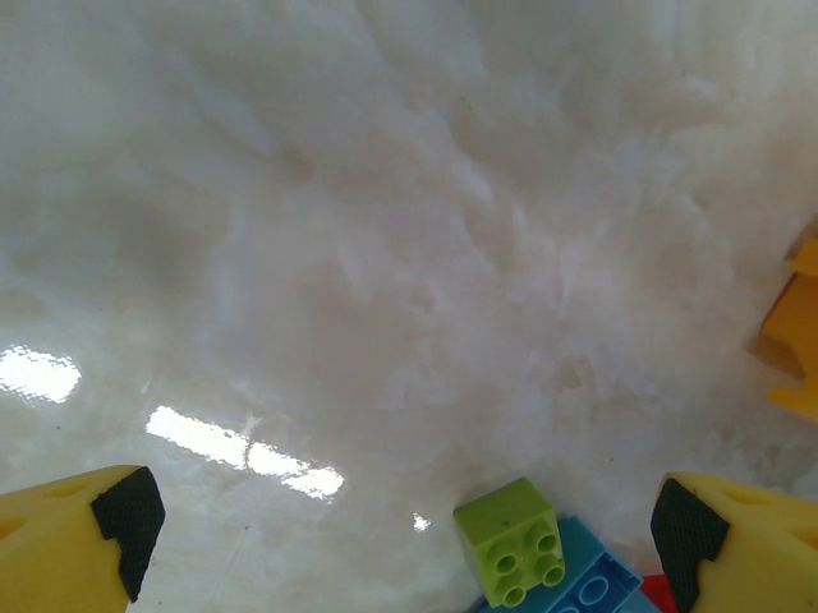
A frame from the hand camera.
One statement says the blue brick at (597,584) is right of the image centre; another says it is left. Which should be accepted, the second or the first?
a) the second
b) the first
b
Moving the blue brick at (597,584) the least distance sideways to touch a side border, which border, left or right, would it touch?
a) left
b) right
b
